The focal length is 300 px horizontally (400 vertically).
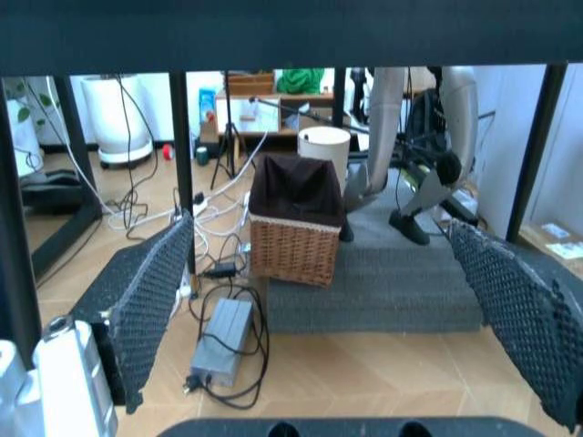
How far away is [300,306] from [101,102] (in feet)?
6.162

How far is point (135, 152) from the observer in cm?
223.5

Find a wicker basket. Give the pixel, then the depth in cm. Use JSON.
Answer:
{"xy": [296, 228], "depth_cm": 96.6}

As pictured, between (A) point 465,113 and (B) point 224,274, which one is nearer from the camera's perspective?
(A) point 465,113

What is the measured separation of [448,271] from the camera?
111.0cm

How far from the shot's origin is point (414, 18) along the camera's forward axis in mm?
178

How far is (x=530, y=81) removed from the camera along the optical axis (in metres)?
1.346

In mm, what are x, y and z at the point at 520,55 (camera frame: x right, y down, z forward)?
(152, -78, 195)

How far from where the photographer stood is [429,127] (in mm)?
2207

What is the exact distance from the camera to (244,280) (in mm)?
1255

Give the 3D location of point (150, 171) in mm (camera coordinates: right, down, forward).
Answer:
(-1052, -242, 2214)

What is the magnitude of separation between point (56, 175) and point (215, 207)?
2.873 ft

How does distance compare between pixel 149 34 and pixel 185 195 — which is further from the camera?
pixel 185 195

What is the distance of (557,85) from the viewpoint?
2.983 ft

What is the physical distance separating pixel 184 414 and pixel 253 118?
5.709 feet

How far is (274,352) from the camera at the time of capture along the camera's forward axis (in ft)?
3.223

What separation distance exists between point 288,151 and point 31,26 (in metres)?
2.279

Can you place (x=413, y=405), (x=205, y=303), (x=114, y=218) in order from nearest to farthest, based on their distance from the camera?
(x=413, y=405) < (x=205, y=303) < (x=114, y=218)
